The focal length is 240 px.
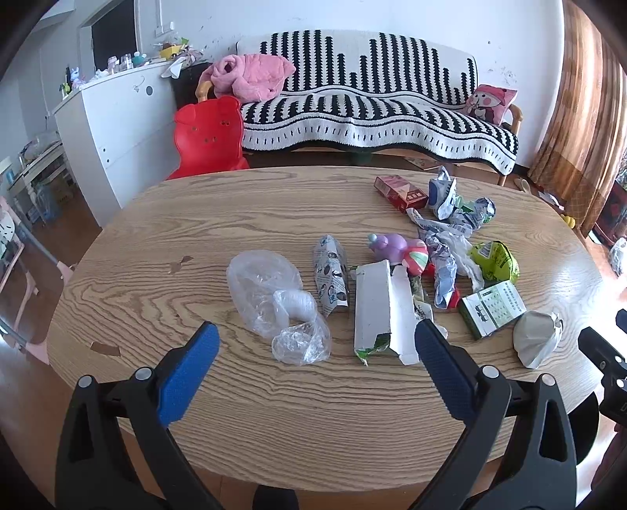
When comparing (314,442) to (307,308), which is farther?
(307,308)

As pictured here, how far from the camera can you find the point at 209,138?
2.983 ft

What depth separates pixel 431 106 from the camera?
114.4cm

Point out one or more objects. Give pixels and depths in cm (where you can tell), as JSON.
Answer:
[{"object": "oval wooden table", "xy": [157, 235], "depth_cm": 36.3}, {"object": "torn white carton", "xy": [377, 310], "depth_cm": 21.9}, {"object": "clear plastic bag", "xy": [274, 298]}, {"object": "white cabinet", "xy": [114, 117]}]

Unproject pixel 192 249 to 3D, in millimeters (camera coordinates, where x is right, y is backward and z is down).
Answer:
(-185, -335, -8)

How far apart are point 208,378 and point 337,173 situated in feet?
1.406

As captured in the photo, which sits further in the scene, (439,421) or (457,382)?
(439,421)

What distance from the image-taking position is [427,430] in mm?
159

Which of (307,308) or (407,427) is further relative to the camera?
(307,308)

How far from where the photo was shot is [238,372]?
21.0 centimetres

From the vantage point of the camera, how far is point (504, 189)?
46.0 centimetres

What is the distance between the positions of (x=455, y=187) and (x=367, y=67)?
1.279m

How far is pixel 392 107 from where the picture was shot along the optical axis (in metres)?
0.892

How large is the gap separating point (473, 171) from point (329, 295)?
1.507m

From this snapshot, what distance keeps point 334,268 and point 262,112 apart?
37.38 inches

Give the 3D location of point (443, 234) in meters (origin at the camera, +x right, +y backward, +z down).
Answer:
(0.176, -0.296, -0.027)

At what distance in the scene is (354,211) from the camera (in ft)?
1.261

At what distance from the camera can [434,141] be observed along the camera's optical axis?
0.878m
